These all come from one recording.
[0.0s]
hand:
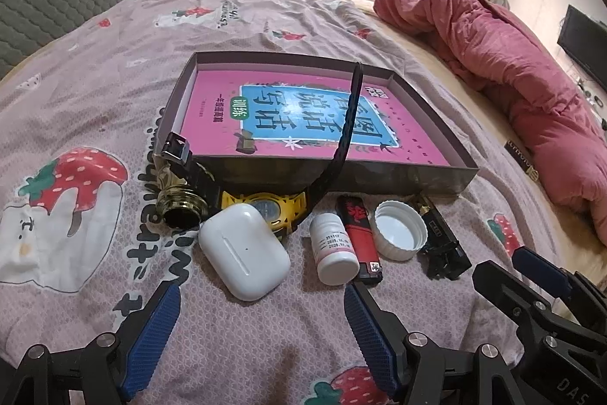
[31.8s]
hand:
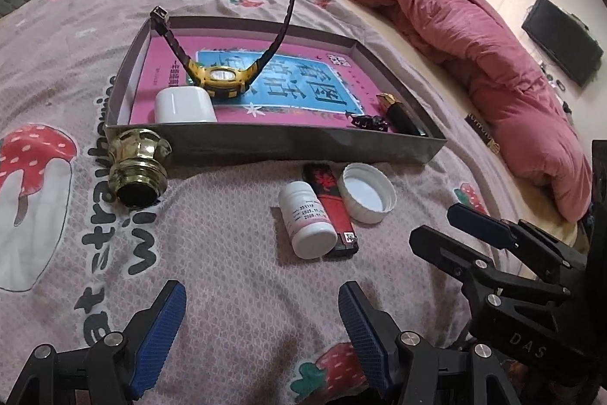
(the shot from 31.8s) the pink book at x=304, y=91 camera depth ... 251 millimeters
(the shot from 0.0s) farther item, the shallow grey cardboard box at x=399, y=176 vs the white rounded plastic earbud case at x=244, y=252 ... the shallow grey cardboard box
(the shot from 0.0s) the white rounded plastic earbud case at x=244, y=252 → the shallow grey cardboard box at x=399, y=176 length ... 144 millimeters
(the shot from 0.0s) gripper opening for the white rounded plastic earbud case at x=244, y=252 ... 43 millimeters
